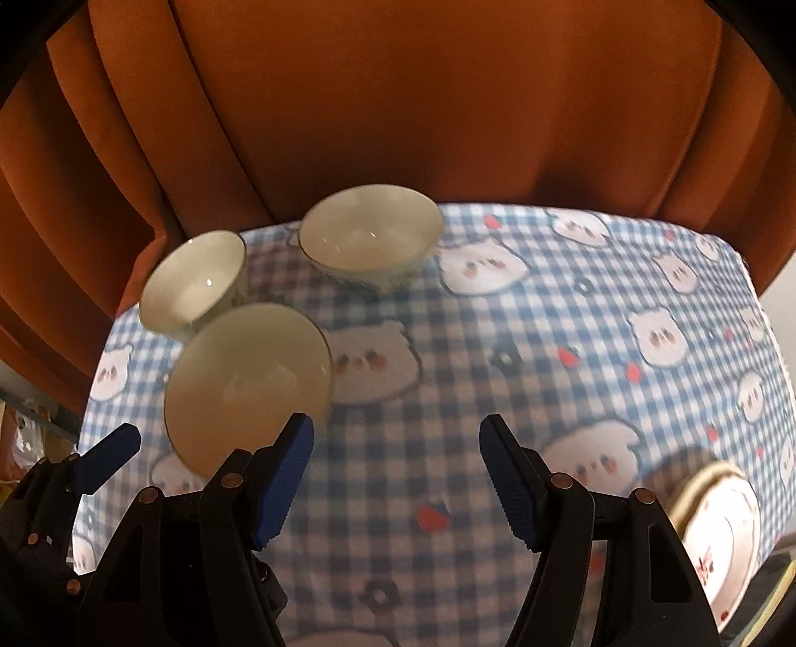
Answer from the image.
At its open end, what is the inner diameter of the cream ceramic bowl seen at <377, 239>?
11.6 centimetres.
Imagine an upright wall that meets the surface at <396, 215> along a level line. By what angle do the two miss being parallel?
38 degrees.
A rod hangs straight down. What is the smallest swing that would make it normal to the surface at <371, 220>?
48 degrees.
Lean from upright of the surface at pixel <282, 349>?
34 degrees.
